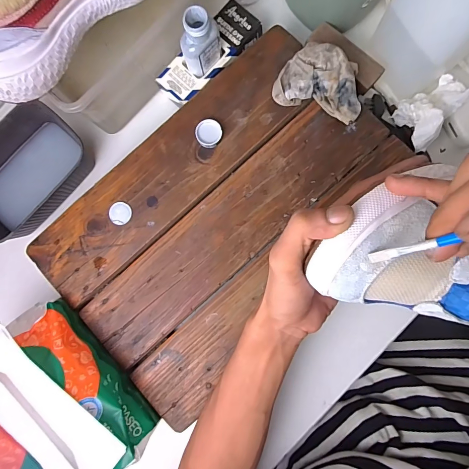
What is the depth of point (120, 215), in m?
0.375
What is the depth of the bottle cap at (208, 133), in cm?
37.2
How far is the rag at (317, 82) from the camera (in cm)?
35.5
